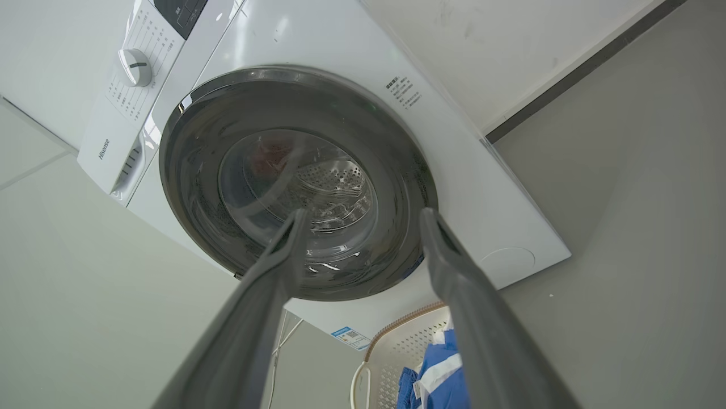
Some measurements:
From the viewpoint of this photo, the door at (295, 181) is 54.4 cm away.
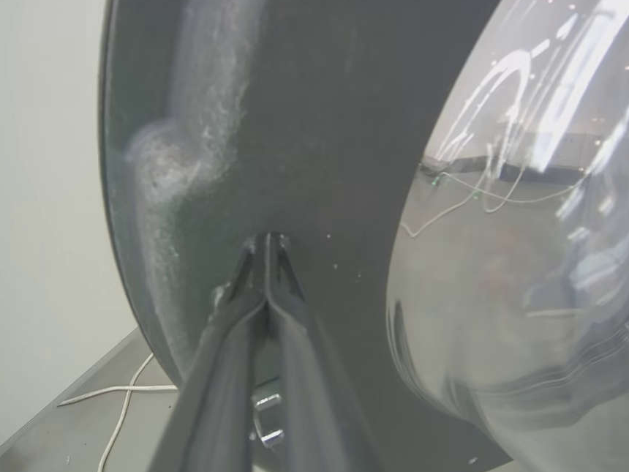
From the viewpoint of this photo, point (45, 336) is 63.6 cm away.
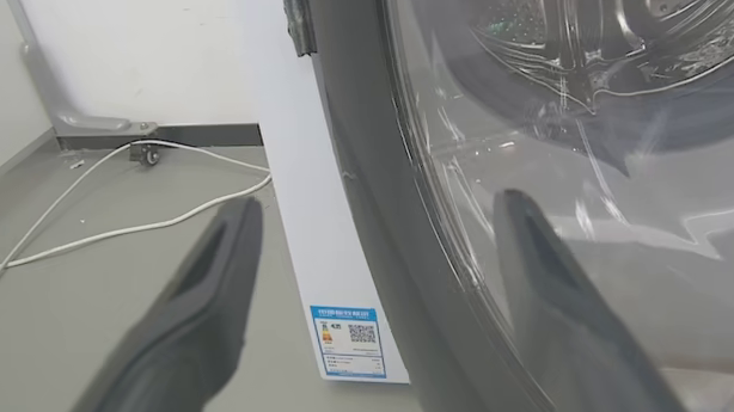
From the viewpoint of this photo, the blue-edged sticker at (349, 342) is 62.4 cm away.
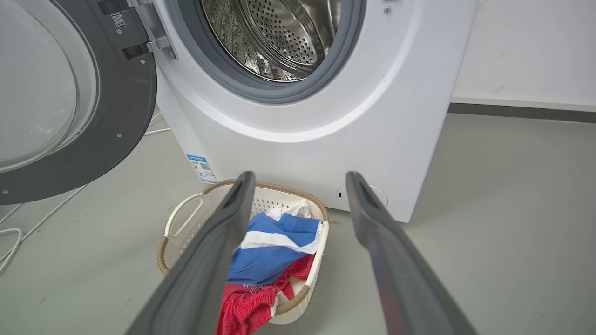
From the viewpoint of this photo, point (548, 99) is 75.3 cm away.
